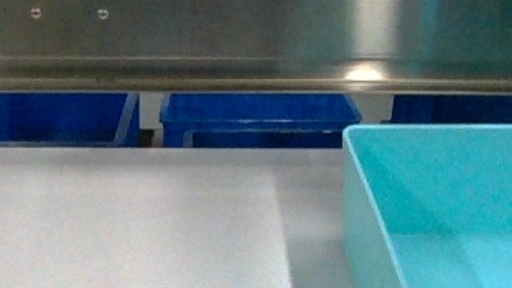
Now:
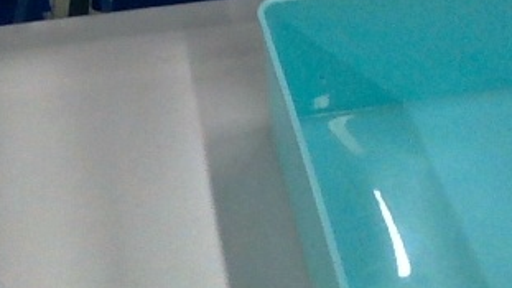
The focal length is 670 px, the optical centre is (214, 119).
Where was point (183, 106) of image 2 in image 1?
[268, 218]
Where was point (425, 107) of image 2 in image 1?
[472, 239]
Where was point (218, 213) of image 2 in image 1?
out of view
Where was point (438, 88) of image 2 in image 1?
[484, 223]
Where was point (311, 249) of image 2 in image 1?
out of view
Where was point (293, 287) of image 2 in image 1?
out of view
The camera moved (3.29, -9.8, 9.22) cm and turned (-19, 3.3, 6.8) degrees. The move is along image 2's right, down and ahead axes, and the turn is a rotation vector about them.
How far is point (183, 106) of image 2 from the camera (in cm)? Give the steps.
Same point in image 1: (268, 218)
Lens distortion: small
Corrected for the turn = (268, 218) rotated by (19, -3.3, -6.8) degrees = (227, -11)
Disparity in y = -11 - 106 = -117 px
Pixels from centre = -11 - 119 = -130 px
Depth = (focal length * move down - pixels from centre * move ahead) / disparity = (670 * (-9.8) - (-130) * 9.22) / (-117) = (-6566 - (-1198.6)) / (-117) = -5367.4 / (-117) = 45.9 cm
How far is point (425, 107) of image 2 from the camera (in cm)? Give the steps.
Same point in image 1: (472, 239)
Lens distortion: small
Corrected for the turn = (472, 239) rotated by (19, -3.3, -6.8) degrees = (428, -14)
Disparity in y = -14 - 107 = -121 px
Pixels from centre = -14 - 119 = -133 px
Depth = (focal length * move down - pixels from centre * move ahead) / disparity = (670 * (-9.8) - (-133) * 9.22) / (-121) = (-6566 - (-1226.26)) / (-121) = -5339.74 / (-121) = 44.1 cm
